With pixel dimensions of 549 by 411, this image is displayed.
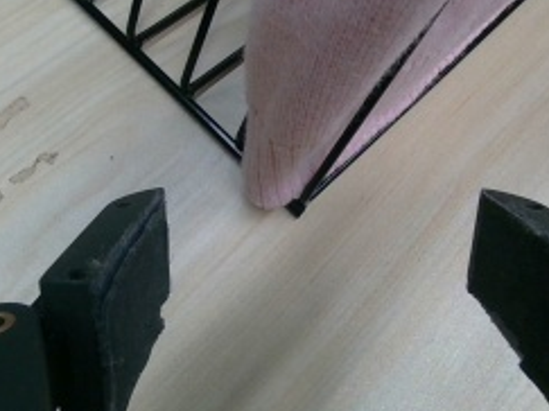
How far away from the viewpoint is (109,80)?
19.4 cm

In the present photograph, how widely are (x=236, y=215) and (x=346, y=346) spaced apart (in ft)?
0.196

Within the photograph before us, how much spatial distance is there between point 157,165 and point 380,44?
0.113m

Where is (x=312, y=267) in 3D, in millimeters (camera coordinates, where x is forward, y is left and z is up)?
(175, -14, -22)

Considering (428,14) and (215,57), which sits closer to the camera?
(428,14)

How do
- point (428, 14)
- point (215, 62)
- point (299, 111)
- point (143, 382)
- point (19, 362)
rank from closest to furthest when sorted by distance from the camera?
1. point (19, 362)
2. point (428, 14)
3. point (299, 111)
4. point (143, 382)
5. point (215, 62)

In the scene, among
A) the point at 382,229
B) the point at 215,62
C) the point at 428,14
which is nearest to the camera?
the point at 428,14

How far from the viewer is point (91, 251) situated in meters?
0.076

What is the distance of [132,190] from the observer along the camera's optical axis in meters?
0.179

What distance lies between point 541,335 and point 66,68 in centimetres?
18.7

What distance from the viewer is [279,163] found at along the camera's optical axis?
0.145 meters

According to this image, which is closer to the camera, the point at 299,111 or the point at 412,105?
the point at 299,111

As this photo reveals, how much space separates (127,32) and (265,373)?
138 mm

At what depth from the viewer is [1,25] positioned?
200mm

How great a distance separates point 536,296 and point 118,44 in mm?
180

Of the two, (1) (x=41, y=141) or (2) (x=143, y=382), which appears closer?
(2) (x=143, y=382)

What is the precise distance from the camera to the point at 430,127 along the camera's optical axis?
198 mm

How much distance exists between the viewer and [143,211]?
90 mm

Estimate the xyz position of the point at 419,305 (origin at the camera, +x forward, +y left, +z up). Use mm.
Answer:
(173, -51, -35)

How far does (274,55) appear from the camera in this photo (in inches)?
4.31

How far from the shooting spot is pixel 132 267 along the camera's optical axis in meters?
0.080

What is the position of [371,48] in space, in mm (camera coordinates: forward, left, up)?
(93, -19, 30)

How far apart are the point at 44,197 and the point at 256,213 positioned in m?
0.076
